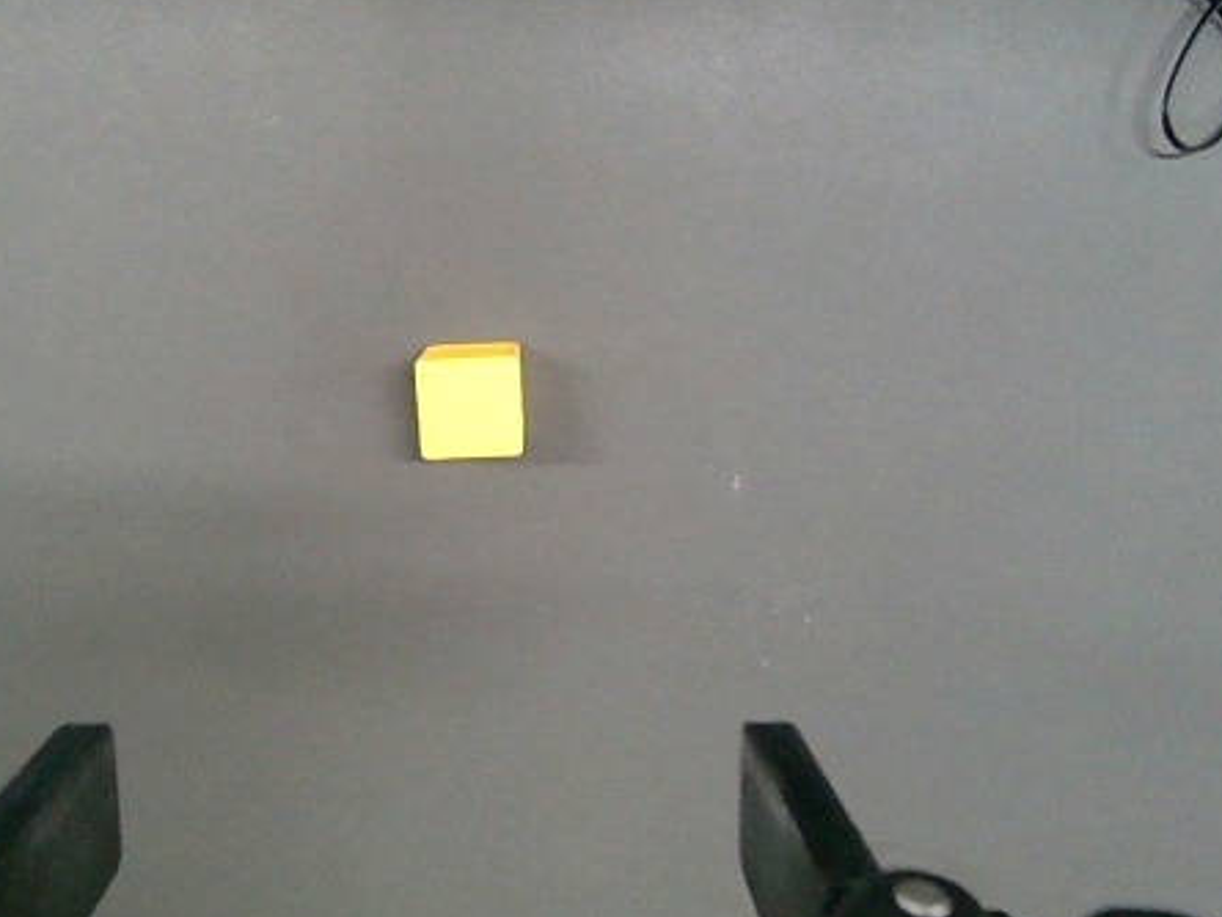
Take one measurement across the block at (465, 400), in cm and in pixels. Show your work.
Physical size ≈ 5.5 cm
Edge pixels: (414, 400), (527, 400)
Size in pixels = 527 − 414 = 113 px
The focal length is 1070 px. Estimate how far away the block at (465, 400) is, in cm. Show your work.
Depth = focal length × physical size / size in pixels = 1070 × 5.5 / 113 = 52.1 cm
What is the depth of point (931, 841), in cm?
60.5
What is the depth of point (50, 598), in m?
0.604
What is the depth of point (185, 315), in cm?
57.1
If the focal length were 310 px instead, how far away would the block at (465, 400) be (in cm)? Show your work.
Depth = focal length × physical size / size in pixels = 310 × 5.5 / 113 = 15.1 cm
